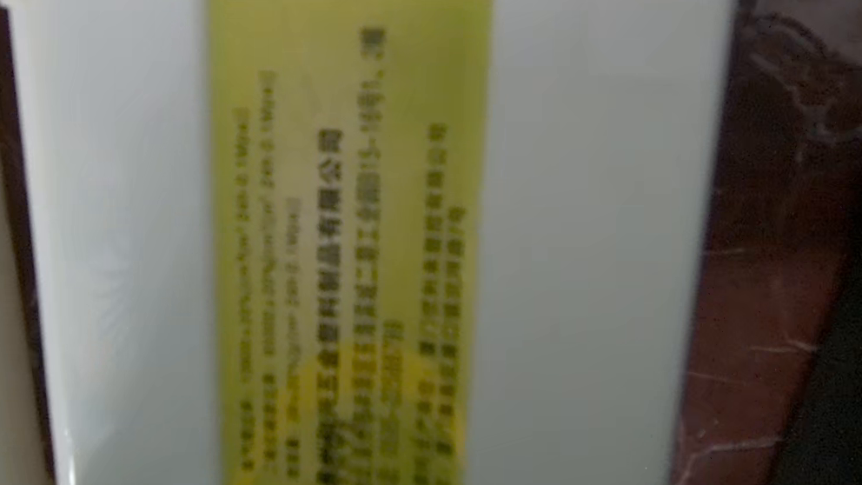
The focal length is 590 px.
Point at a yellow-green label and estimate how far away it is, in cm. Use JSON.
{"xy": [345, 73], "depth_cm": 5.8}
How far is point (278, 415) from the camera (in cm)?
6.7
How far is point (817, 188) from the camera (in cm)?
12.7
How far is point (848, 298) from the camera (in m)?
0.130
